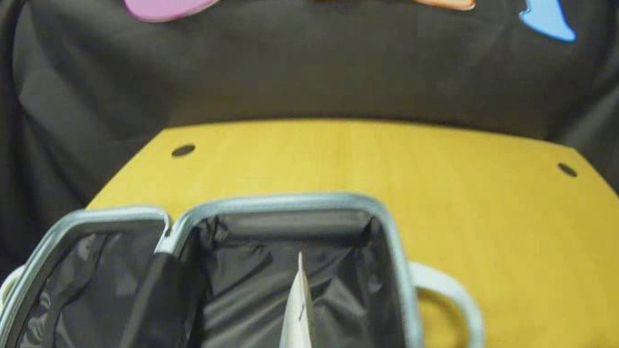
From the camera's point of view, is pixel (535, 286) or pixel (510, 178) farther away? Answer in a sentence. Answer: Of pixel (510, 178) and pixel (535, 286), the one sitting further away is pixel (510, 178).
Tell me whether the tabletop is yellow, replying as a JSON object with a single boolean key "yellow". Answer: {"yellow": true}
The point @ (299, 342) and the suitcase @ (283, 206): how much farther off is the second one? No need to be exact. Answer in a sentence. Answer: From the camera, the suitcase @ (283, 206) is more distant than the point @ (299, 342) by 21 cm.
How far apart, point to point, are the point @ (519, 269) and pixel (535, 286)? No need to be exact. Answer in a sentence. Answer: The direct distance between the point @ (519, 269) and pixel (535, 286) works out to 4 cm.
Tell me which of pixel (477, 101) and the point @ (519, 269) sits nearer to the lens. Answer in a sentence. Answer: Of pixel (477, 101) and the point @ (519, 269), the lower depth value goes to the point @ (519, 269).
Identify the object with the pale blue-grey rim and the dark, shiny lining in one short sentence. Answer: It is an open suitcase.
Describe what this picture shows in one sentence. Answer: An open case with a dark lining sits on a yellow wooden table in front of black fabric, with a pale pointed object sticking up in front of it and parts of colourful shapes along the top edge.
